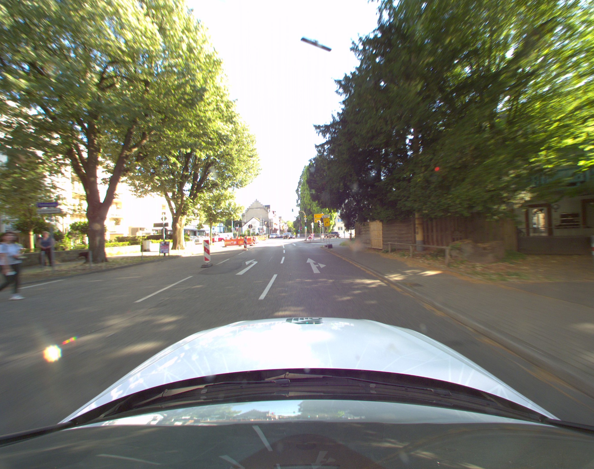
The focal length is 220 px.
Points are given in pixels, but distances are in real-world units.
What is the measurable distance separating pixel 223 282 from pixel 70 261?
522 inches

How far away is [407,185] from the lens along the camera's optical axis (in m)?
9.41

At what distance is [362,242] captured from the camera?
16.9 metres

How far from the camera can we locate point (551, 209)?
15.0 m

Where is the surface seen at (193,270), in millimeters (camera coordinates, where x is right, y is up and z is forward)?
(-4326, -1497, 8935)

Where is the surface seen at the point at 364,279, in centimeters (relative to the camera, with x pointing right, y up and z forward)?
(191, -138, 664)

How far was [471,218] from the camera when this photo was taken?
10.0 m

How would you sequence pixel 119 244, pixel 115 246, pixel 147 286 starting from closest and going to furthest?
pixel 147 286
pixel 115 246
pixel 119 244

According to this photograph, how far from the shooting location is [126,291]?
19.5 feet

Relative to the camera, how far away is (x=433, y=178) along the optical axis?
844 cm

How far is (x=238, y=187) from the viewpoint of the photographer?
2763 centimetres

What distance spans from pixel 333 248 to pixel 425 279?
11.3m

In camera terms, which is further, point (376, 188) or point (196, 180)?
point (196, 180)

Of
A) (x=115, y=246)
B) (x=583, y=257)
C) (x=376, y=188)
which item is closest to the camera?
(x=583, y=257)

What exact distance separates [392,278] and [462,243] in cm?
421

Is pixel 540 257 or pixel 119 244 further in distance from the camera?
pixel 119 244

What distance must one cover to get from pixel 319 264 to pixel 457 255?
17.8ft

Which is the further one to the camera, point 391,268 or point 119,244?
point 119,244

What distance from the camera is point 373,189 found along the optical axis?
13.2 metres

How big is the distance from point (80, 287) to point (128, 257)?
999 centimetres

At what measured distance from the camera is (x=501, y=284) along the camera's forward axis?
5.17 m

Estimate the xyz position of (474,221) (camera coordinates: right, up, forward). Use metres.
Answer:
(7.76, 0.53, 9.98)

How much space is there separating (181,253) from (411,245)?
16977 millimetres
